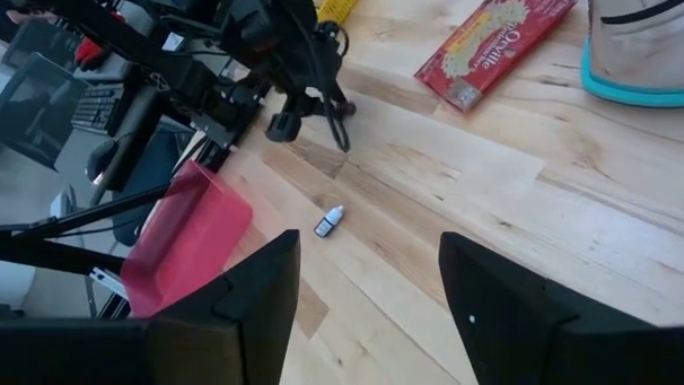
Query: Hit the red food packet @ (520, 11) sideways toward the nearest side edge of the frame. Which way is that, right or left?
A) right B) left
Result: A)
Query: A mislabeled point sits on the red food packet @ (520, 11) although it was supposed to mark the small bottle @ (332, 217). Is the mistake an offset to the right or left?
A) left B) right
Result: B)
